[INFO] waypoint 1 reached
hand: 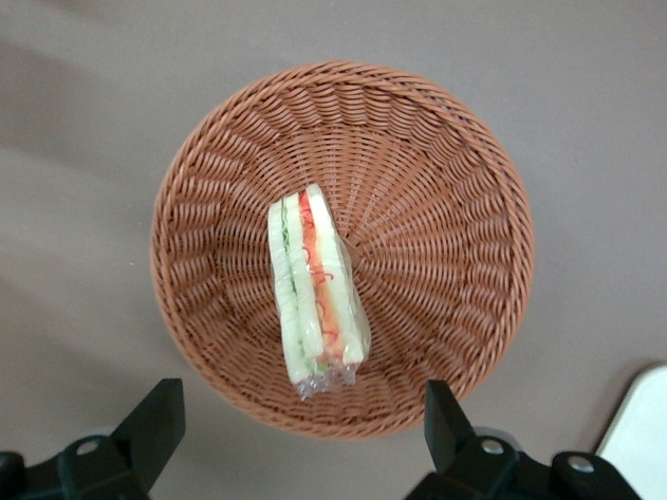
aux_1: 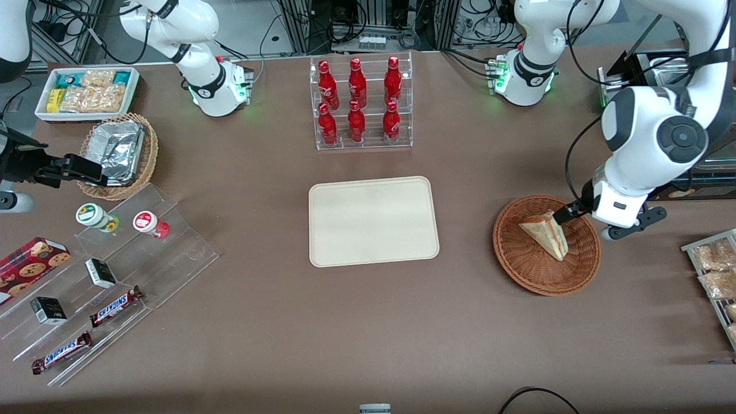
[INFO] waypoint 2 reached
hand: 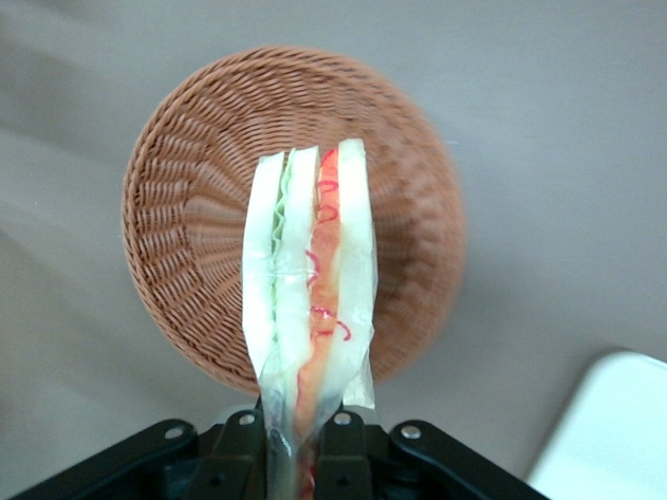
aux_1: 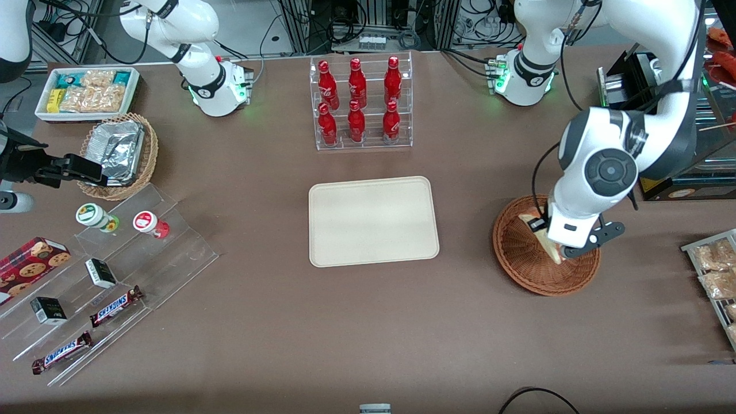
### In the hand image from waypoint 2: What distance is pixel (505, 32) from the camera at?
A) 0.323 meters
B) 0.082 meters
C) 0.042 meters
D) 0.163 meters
A) 0.323 meters

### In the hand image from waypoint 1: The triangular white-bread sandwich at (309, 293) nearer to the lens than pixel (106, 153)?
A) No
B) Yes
B) Yes

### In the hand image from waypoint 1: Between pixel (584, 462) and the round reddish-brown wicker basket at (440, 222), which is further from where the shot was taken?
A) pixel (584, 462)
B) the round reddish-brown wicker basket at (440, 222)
B) the round reddish-brown wicker basket at (440, 222)

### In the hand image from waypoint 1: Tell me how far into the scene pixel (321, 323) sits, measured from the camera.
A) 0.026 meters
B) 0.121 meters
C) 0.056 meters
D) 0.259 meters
D) 0.259 meters

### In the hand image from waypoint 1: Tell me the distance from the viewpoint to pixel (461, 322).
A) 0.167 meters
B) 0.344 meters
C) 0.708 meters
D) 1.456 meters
B) 0.344 meters

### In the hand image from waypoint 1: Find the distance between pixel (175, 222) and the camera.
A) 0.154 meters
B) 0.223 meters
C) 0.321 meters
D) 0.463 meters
C) 0.321 meters

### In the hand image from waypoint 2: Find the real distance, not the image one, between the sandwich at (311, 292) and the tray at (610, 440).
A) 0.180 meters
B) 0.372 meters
B) 0.372 meters

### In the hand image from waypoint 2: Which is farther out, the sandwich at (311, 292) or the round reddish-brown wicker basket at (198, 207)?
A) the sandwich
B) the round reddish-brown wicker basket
B) the round reddish-brown wicker basket

